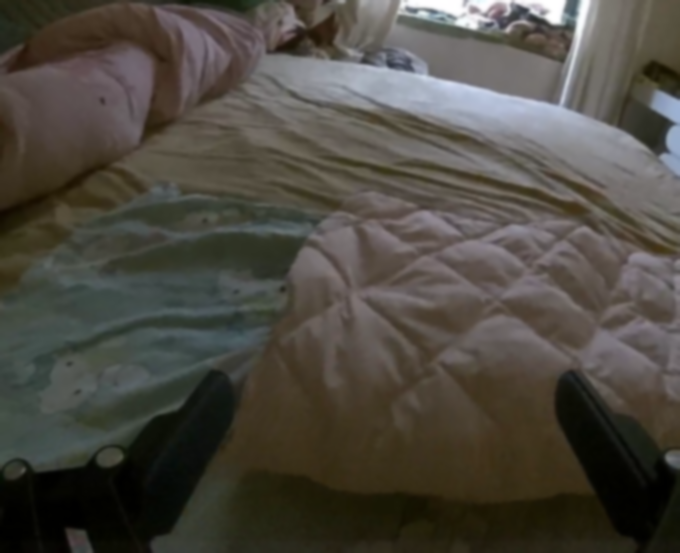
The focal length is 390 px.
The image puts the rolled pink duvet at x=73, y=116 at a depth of 0.496 meters.
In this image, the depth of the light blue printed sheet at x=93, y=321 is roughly 0.363 meters.
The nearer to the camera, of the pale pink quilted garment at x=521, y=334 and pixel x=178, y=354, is the pale pink quilted garment at x=521, y=334.
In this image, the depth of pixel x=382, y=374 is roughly 0.227 meters.
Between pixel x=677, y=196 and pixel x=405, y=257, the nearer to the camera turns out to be pixel x=405, y=257.
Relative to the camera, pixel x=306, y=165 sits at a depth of 0.666 meters.
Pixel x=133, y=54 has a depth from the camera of 0.617 meters.
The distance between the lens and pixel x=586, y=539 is 0.201 meters.
